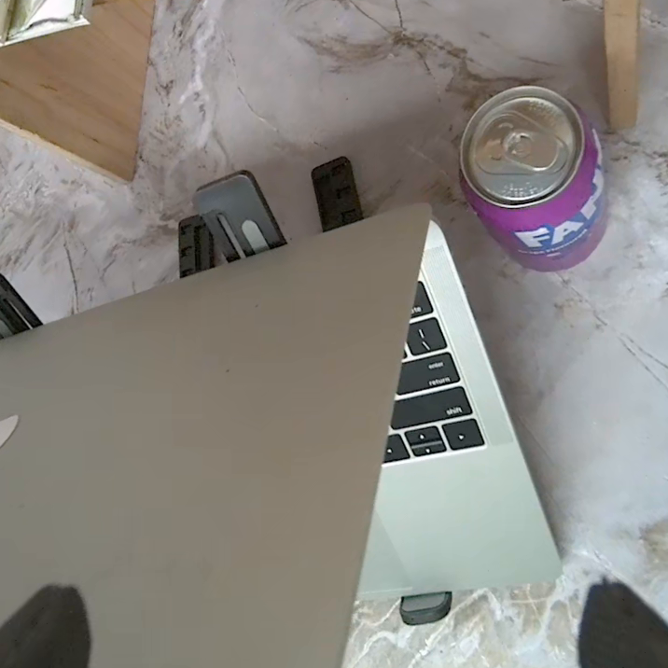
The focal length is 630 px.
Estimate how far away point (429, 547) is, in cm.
34.2
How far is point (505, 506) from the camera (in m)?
0.318
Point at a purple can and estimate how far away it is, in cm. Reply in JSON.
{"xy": [534, 174], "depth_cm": 27.8}
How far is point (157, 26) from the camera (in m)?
0.552
